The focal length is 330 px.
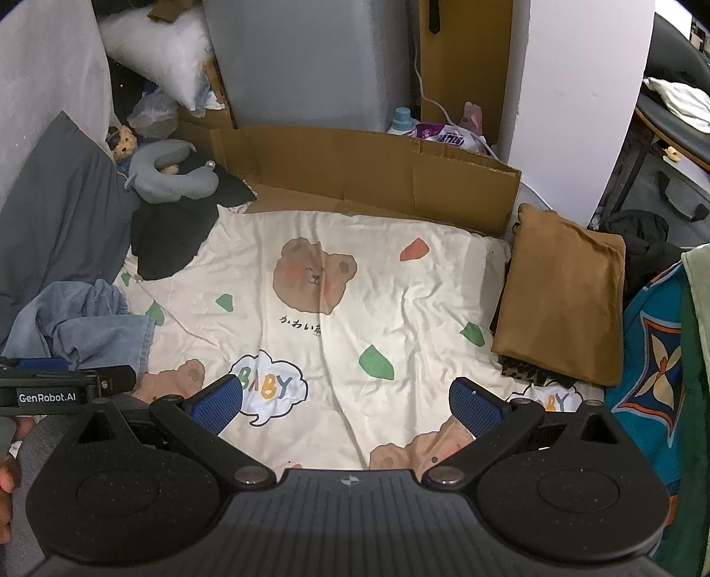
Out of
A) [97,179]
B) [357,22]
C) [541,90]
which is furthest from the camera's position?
[97,179]

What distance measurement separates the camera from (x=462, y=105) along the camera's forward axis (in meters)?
0.84

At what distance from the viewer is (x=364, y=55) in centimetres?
61.5

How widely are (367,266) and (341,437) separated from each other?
1.277ft

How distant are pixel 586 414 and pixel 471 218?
767mm

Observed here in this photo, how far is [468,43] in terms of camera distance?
0.66 metres

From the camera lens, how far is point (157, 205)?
816 millimetres

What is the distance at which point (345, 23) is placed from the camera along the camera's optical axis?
54.9 cm

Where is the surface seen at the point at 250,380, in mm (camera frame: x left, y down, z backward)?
(198, 148, -633)

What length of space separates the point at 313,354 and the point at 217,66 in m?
0.86

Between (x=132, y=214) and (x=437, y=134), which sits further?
(x=132, y=214)

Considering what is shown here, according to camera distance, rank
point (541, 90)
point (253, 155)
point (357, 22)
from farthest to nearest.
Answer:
point (253, 155)
point (357, 22)
point (541, 90)

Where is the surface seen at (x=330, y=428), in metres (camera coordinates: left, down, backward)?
(0.035, 0.216, -0.563)

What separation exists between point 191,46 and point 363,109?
1.763 ft

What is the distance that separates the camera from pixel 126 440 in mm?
62

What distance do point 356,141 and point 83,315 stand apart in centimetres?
83.0

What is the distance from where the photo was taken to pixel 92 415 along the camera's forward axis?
7.1 centimetres

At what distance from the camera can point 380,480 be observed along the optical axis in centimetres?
5.9

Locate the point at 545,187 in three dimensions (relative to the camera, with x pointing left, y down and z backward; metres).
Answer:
(-0.436, -0.263, -0.620)

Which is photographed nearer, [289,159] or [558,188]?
[558,188]

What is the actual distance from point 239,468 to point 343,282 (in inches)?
27.03

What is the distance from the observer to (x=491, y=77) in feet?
2.38

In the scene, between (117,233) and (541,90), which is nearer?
(541,90)
